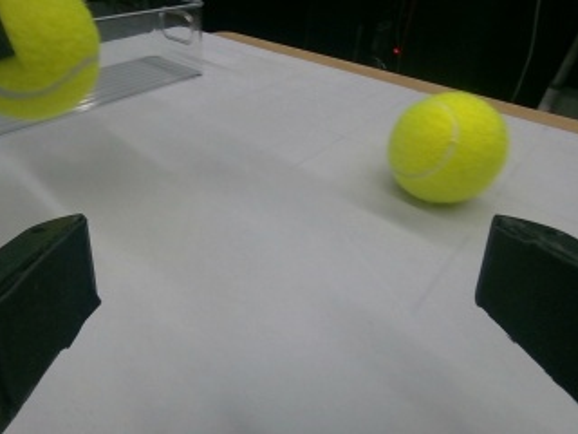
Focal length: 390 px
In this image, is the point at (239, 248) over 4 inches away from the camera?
Yep
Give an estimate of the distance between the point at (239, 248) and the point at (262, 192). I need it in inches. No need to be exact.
2 inches
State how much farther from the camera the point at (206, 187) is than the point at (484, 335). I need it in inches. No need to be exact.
3 inches
